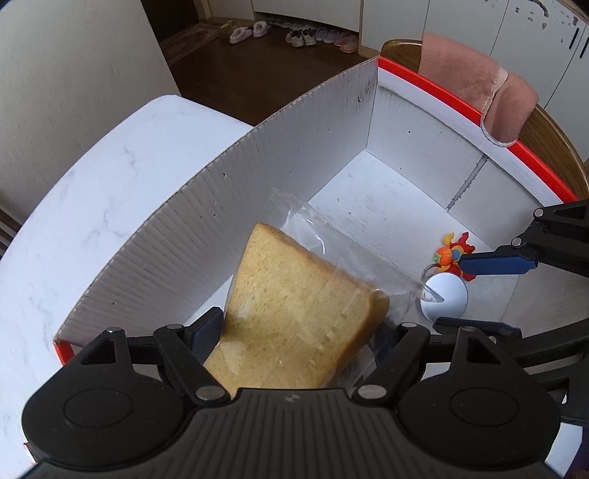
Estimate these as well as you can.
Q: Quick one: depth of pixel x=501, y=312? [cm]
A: I'd say 18.5 centimeters.
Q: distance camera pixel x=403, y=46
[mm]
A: Roughly 327 millimeters.
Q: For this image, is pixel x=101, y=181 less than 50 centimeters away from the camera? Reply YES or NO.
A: YES
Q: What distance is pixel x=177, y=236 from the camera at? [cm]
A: Around 13.3 centimeters.
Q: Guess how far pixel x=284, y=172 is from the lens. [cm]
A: Close to 17.4 centimeters.
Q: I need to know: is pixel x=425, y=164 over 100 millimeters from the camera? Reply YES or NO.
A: YES
